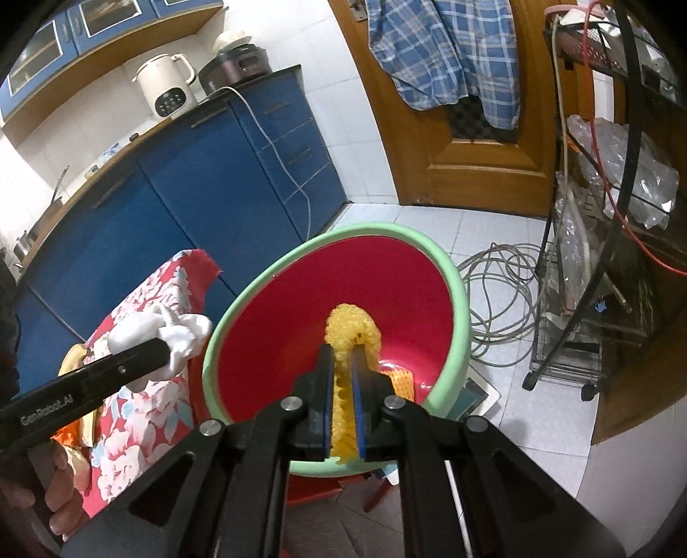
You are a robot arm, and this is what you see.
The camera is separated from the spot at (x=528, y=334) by 618 mm.
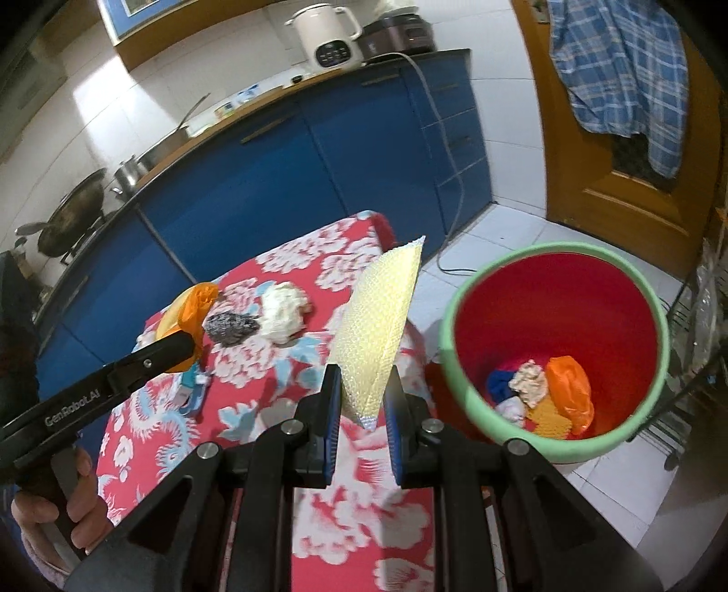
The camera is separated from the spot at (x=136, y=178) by 673 mm.
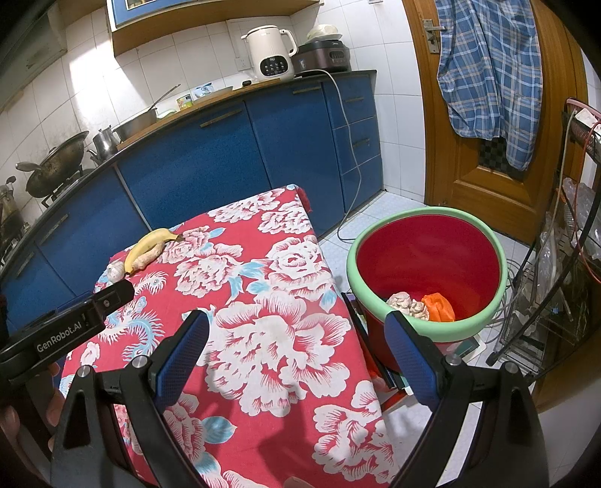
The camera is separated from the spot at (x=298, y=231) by 374 mm.
